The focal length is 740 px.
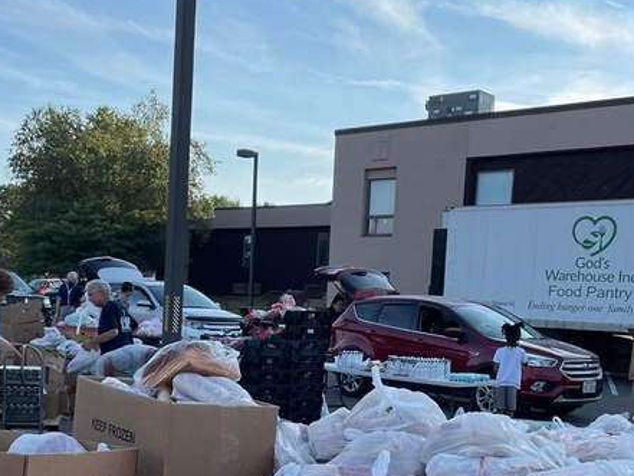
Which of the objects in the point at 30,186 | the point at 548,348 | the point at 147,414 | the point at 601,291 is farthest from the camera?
the point at 30,186

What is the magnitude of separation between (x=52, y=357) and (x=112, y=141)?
2638cm

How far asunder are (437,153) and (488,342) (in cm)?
1297

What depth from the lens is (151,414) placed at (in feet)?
9.71

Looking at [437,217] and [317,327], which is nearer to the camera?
[317,327]

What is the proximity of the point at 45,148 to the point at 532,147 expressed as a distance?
73.6 ft

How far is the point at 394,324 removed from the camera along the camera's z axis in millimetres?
10841

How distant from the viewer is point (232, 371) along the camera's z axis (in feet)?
11.3

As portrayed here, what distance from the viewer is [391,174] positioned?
75.9ft

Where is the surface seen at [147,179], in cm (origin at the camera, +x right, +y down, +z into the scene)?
(-770, -267, 3340)

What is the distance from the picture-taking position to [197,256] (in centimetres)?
3573

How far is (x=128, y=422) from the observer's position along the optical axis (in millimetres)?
3082

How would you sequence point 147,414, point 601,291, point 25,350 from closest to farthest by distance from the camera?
1. point 147,414
2. point 25,350
3. point 601,291

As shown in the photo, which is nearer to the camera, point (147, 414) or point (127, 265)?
point (147, 414)

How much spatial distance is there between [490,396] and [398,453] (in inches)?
251

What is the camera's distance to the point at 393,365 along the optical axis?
8.69 meters

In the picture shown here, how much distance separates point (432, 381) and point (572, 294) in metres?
7.36

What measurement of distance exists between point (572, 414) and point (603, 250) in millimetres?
4725

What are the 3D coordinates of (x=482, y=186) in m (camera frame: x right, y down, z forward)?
(4.75, -1.48, 21.62)

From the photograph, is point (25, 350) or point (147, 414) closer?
point (147, 414)

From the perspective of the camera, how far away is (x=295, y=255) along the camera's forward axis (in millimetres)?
31903

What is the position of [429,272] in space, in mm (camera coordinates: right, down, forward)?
(3325, 1035, 22093)

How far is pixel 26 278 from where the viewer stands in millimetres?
34112
